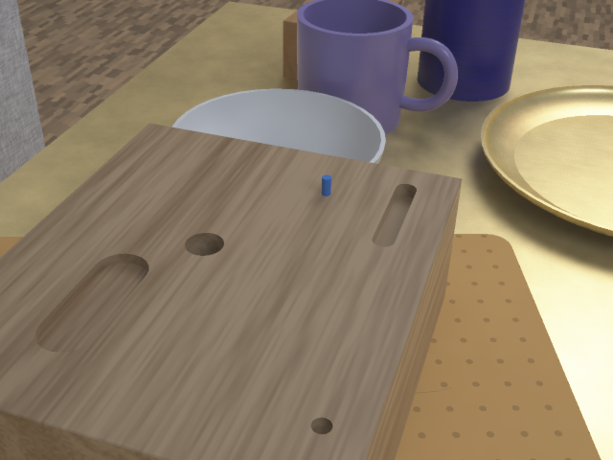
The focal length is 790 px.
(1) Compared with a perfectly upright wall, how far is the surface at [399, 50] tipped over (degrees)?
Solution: 1
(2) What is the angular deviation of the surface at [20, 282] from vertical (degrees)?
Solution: 90
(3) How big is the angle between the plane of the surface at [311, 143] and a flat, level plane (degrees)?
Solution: 37
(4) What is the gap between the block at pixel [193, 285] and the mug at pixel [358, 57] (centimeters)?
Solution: 16
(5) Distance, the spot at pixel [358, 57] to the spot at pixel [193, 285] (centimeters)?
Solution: 29
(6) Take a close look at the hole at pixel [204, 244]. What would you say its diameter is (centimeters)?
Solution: 2
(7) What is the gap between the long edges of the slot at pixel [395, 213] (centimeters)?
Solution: 1
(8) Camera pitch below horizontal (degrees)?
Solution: 35
